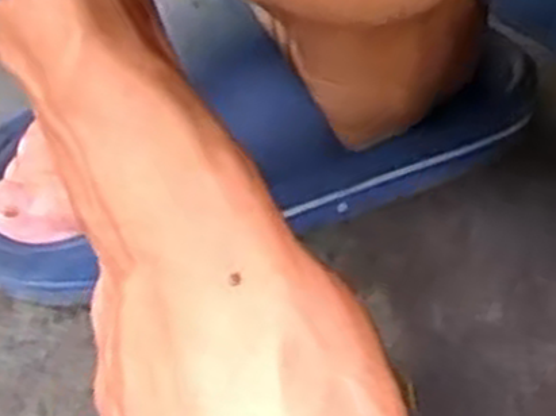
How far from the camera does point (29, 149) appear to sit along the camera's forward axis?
464 millimetres

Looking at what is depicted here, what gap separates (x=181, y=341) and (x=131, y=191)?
42 mm

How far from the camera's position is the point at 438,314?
0.444 meters

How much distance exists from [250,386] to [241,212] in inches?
1.80

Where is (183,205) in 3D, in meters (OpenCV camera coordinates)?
(-0.025, 0.000, 0.274)

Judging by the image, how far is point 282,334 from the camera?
27.6cm

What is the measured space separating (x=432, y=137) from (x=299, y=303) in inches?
9.03

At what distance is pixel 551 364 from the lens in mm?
432

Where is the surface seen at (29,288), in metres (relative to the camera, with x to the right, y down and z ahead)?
(-0.104, 0.033, 0.428)

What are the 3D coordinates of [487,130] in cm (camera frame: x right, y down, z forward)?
(9.6, -3.6, 50.7)

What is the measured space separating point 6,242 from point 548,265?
235 mm

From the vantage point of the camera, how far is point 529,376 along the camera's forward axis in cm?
42.7

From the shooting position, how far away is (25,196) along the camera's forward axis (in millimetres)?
440

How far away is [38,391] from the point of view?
408 mm

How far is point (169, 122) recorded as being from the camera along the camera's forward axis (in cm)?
27.0

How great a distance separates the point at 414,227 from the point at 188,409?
0.228 m

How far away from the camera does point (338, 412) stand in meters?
0.277

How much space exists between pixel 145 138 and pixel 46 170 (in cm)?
20.0
